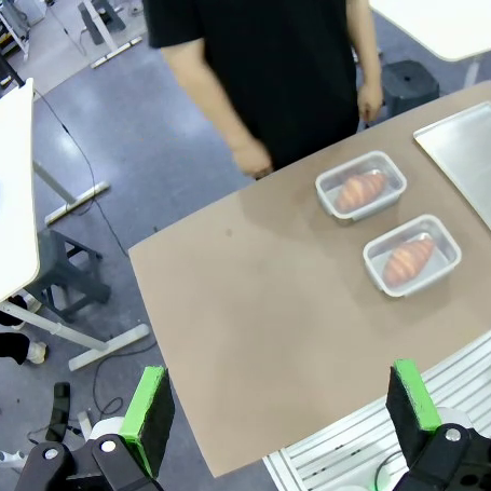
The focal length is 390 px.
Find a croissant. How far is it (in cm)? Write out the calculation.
Location: (407, 261)
Edge pixels: (396, 248), (420, 272)
Apparent size = sqrt((420 - 396)**2 + (272 - 248)**2) = 34 px
Real size ~ 7.3 cm
Depth = focal length * real size / apparent size = 390 * 7.3 / 34 = 83.7 cm
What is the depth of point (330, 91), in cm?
89.5
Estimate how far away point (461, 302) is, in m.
0.781
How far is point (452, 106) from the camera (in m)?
0.995
